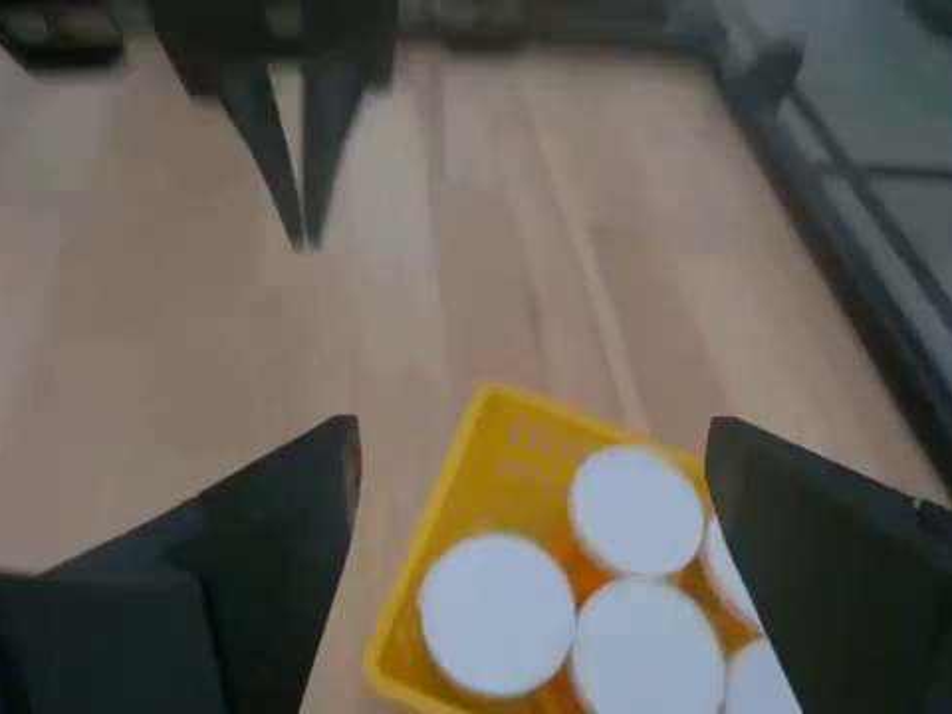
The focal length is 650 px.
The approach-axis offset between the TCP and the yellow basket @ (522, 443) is 5.1 in.
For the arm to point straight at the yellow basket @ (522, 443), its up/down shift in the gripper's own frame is 2.6 in down.
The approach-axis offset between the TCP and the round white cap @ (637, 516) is 3.3 in.
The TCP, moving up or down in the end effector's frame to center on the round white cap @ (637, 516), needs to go 2.7 in down.
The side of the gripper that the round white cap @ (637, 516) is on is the right.
